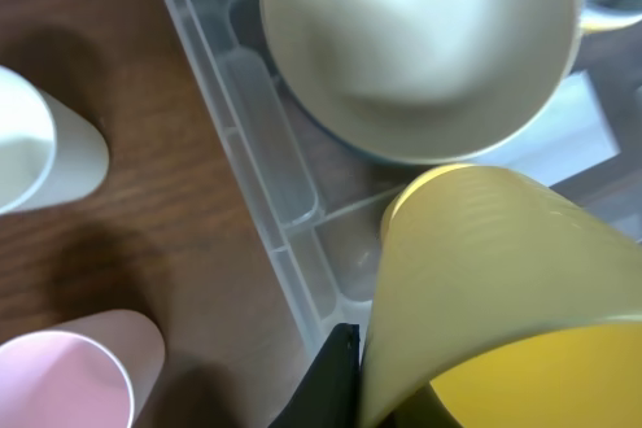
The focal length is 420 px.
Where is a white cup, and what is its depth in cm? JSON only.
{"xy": [22, 151], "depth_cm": 26.1}
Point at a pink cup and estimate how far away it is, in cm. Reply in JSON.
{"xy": [65, 376], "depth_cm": 26.6}
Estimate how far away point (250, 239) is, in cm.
29.9
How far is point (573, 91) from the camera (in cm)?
32.2
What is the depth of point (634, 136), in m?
0.33
